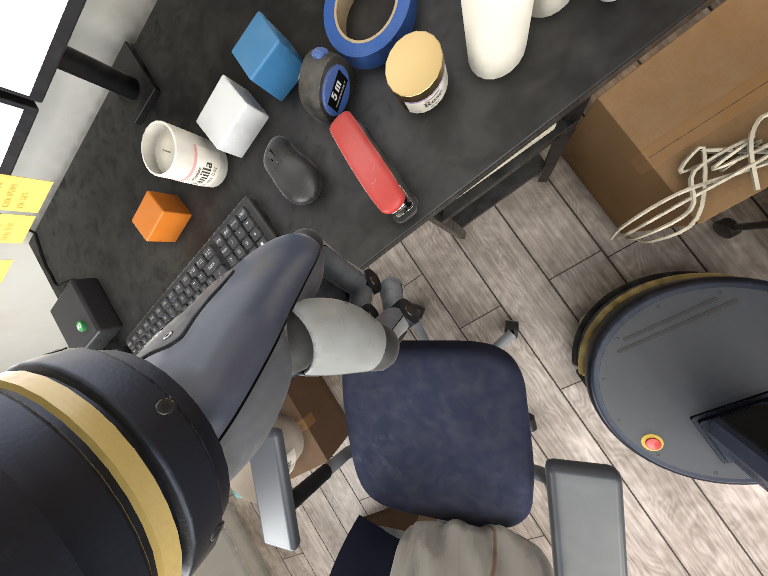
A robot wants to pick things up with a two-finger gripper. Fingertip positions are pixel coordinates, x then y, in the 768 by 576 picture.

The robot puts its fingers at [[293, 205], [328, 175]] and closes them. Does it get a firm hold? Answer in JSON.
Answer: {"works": true}

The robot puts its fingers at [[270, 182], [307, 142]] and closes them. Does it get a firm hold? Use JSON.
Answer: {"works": true}

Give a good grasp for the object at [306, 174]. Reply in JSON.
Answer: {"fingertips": [[282, 200], [312, 146]]}

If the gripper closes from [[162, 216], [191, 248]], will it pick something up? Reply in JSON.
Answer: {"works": false, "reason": "finger_hits_object"}

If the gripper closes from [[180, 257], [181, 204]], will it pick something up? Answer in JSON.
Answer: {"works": false, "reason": "slips"}

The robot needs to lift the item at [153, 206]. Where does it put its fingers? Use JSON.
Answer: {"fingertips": [[167, 191], [167, 243]]}

